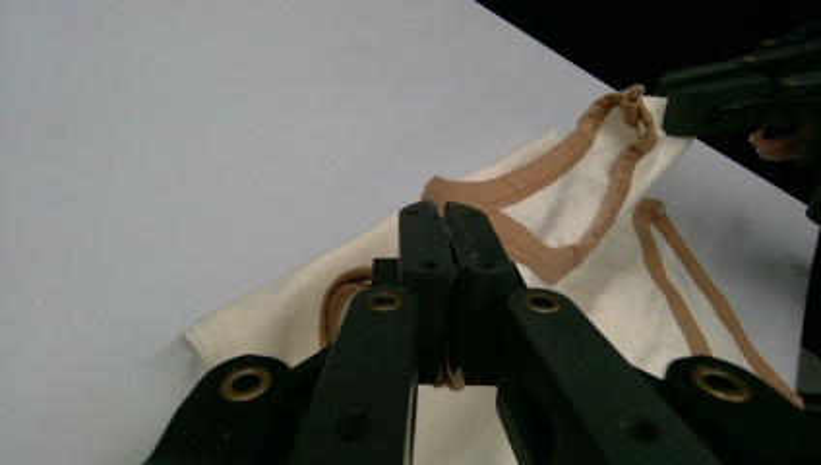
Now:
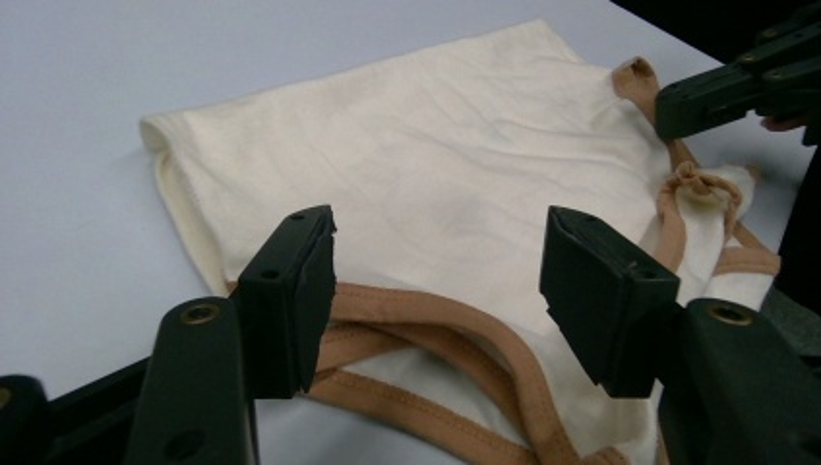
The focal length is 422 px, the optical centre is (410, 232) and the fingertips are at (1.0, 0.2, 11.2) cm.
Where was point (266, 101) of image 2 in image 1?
[300, 279]
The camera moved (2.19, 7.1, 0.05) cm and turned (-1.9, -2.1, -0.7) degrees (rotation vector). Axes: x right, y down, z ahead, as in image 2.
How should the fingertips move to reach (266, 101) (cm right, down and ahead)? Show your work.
Match in image 1: (300, 279)
Lens distortion: small
With the camera's turn undone = (300, 279) rotated by (1.9, 2.1, 0.7) degrees = (316, 263)
Disparity in y = 263 - 101 = 162 px
Pixels from centre = 263 - 232 = 31 px
Depth = (focal length × move down - pixels from centre × move ahead) / disparity = (422 × 7.1 - 31 × 0.05) / 162 = (2996.2 - 1.55) / 162 = 2994.65 / 162 = 18.5 cm
Right of the camera = (x - centre x) × depth / focal length = (266 - 410) × 18.5 / 422 = -6.3 cm
Down from the camera = (y - centre y) × depth / focal length = (101 - 232) × 18.5 / 422 = -5.7 cm
Offset = (right, down, depth) - fingertips = (-6.3, -5.7, 18.5) - (1.0, 0.2, 11.2) = (-7.3, -5.9, 7.3) cm
Is that point where the fingertips would close? no
